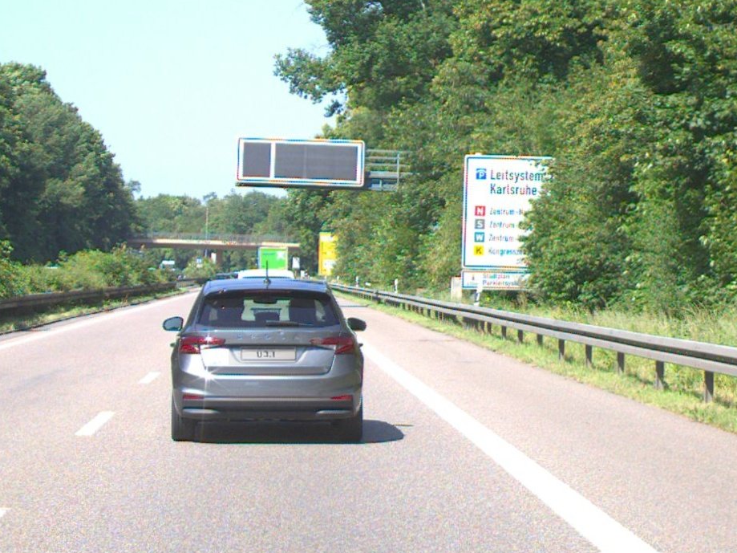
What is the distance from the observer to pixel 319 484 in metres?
19.8

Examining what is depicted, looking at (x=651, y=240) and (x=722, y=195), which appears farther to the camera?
(x=651, y=240)

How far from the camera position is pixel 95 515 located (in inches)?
676

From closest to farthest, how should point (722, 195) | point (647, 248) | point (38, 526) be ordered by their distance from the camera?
point (38, 526) < point (722, 195) < point (647, 248)

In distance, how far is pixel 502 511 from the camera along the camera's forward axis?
58.9 feet

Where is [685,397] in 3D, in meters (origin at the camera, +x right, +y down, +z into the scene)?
(3.82, 1.45, 33.23)

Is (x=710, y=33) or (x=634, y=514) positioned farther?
(x=710, y=33)

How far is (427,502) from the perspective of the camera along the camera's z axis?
18699 millimetres

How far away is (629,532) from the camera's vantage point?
16.5 m

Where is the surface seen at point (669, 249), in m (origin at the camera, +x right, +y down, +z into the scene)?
(5.89, -0.53, 53.96)

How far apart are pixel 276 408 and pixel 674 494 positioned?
456cm

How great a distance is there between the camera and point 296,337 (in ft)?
74.8

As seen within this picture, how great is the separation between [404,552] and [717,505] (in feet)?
12.5

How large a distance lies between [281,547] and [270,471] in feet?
19.4

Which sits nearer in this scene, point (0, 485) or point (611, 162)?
point (0, 485)

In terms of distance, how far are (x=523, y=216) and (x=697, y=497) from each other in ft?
179

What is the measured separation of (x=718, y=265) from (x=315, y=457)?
26309 mm

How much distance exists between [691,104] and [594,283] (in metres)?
16.0

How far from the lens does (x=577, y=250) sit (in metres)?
62.2

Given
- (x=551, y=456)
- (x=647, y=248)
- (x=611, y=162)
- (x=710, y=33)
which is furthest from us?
(x=611, y=162)

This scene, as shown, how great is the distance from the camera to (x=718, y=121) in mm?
45233

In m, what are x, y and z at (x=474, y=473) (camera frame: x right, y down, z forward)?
(0.82, 1.51, 21.21)

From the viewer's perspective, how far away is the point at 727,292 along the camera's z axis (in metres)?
44.9
